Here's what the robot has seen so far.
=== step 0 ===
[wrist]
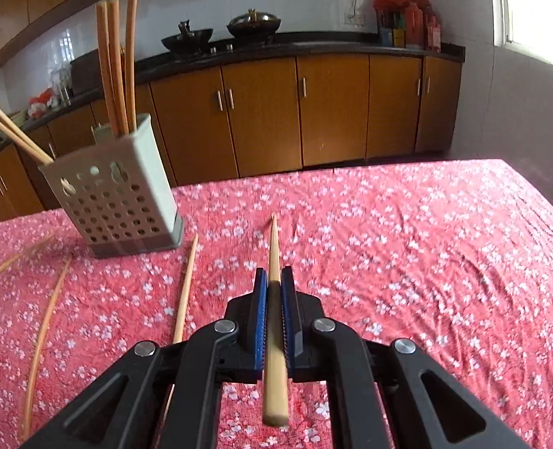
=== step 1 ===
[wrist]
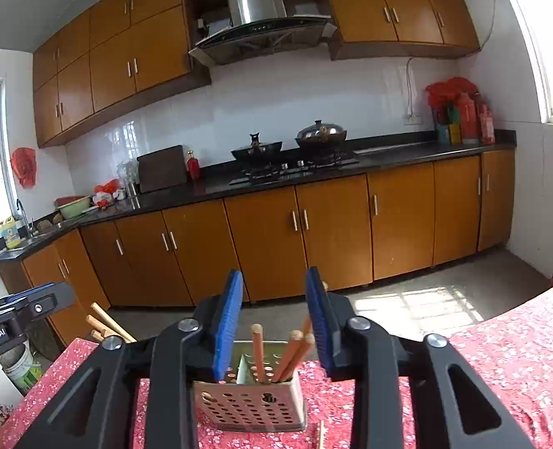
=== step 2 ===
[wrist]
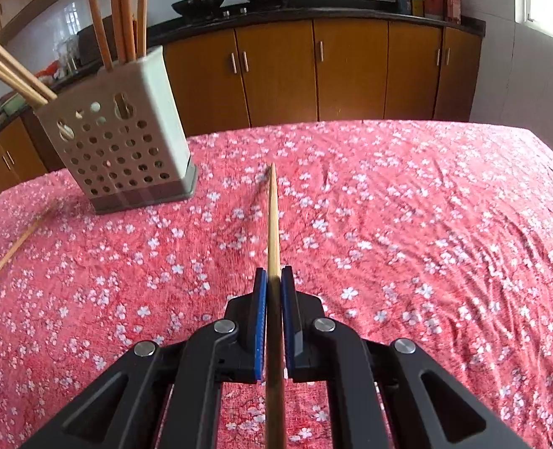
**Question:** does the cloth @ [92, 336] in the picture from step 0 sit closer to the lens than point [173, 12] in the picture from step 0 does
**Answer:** Yep.

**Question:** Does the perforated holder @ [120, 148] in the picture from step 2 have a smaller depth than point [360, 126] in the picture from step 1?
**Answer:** Yep.

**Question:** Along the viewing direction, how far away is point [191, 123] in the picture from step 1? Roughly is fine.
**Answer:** About 1.74 metres.

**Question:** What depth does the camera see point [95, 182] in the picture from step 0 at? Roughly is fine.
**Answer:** About 0.21 metres.

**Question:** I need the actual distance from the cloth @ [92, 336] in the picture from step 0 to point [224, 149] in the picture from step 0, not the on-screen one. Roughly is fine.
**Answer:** About 1.29 metres.

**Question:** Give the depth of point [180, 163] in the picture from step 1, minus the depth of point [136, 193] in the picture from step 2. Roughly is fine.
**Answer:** 1.55 metres.

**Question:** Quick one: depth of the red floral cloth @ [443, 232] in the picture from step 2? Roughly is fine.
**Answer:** About 0.19 metres.

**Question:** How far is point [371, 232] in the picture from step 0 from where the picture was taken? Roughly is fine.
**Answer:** About 0.28 metres.

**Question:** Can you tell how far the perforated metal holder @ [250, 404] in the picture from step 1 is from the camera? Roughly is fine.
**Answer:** About 0.24 metres.

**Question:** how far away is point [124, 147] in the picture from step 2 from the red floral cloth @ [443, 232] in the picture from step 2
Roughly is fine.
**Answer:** About 0.28 metres.

